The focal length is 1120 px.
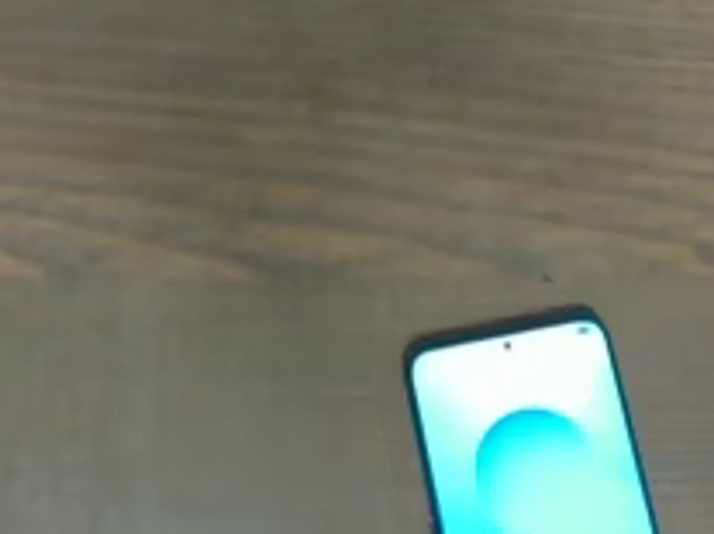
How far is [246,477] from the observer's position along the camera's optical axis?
1.298 feet

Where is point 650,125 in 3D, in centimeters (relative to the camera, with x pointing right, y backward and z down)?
(11.7, -43.7, -5.6)

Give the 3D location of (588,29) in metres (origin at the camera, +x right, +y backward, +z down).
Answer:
(0.094, -0.444, -0.097)

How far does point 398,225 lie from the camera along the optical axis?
0.419 meters

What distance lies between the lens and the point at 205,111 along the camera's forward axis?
1.388ft

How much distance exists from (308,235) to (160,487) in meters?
0.100

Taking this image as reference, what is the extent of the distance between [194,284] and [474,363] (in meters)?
0.103

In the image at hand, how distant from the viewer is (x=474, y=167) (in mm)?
427

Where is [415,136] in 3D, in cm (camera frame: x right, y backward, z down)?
(2.3, -42.7, -5.1)

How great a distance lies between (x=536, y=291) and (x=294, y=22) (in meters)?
0.140

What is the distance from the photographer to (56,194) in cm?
41.1

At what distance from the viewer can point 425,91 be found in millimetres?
432

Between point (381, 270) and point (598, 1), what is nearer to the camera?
point (381, 270)

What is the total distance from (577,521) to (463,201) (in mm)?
121

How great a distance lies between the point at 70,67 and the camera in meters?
0.423

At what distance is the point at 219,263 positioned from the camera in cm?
41.1

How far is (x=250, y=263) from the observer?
0.412m

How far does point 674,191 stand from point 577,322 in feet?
0.219

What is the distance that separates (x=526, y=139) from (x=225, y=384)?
145 millimetres
